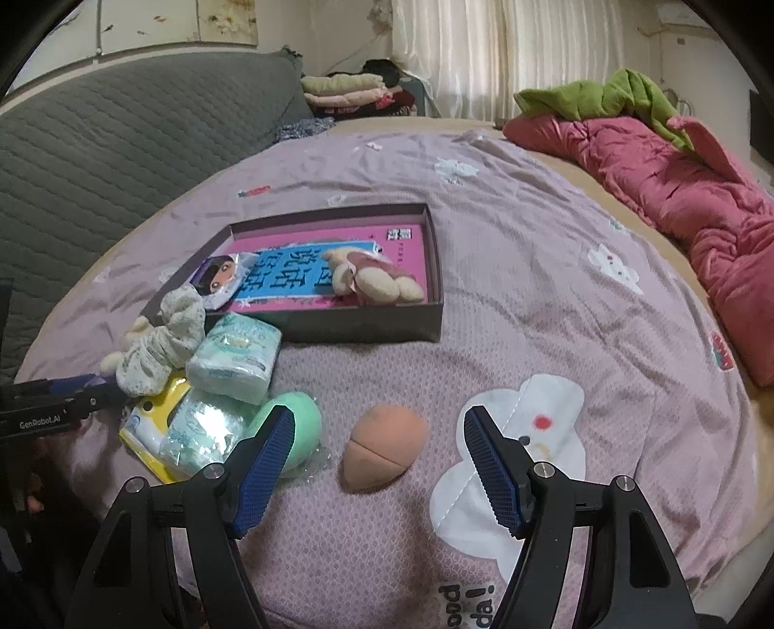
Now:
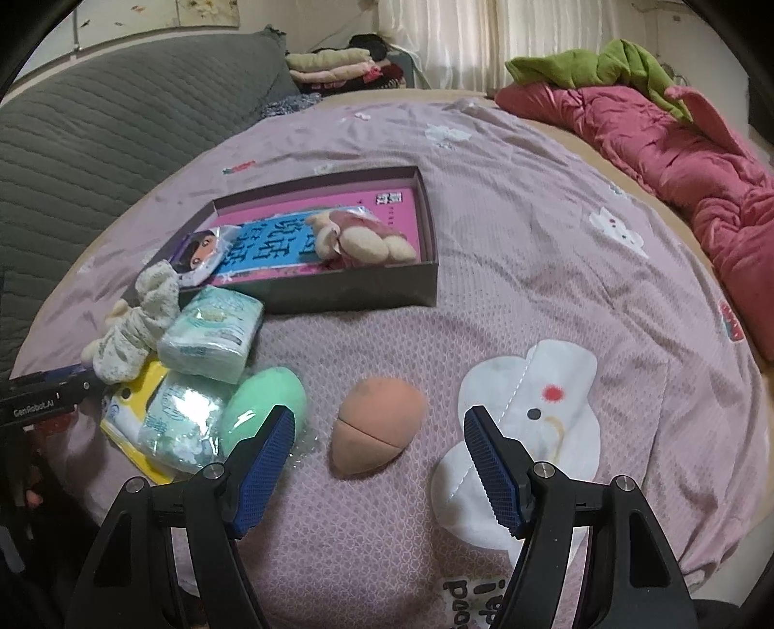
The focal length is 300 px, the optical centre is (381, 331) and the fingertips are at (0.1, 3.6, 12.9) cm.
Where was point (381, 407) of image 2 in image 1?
[389, 431]
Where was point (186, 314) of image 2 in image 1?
[213, 338]
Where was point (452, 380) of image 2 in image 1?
[452, 409]
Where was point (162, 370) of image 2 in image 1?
[185, 387]
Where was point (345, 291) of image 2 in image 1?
[358, 325]
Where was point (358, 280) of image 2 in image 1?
[370, 316]
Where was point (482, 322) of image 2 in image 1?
[480, 358]
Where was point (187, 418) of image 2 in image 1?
[209, 433]
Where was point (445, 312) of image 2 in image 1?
[448, 348]
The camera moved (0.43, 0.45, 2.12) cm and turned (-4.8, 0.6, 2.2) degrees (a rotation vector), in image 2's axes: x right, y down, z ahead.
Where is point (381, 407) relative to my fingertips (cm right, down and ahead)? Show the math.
Same point in image 1: (389, 431)
Lens distortion: small
Corrected for the turn = (389, 431) rotated by (4.8, -0.6, -2.2) degrees = (389, 403)
Disparity in x = 389 - 381 = 8 px, too small to triangulate
Depth by eye ≈ 13.1 cm
Right of the camera = (x - centre x) × depth / focal length = (381 - 381) × 13.1 / 300 = 0.0 cm
Down from the camera = (y - centre y) × depth / focal length = (407 - 331) × 13.1 / 300 = 3.3 cm
Offset = (right, down, depth) - fingertips = (0.0, 3.3, 13.1) - (0.1, 3.6, 12.9) = (-0.1, -0.3, 0.2) cm
If I closed now, would that point be between the fingertips? yes
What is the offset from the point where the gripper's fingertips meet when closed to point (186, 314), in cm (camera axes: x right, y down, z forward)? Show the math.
Same point in image 1: (213, 338)
Lens distortion: too large to triangulate
Depth by eye ≈ 14.8 cm
Right of the camera ≈ -11.4 cm
Down from the camera ≈ -1.0 cm
Offset = (right, down, depth) - fingertips = (-11.4, -1.0, 14.8) - (0.1, 3.6, 12.9) = (-11.5, -4.6, 1.9) cm
If I closed now, would that point be between the fingertips? no
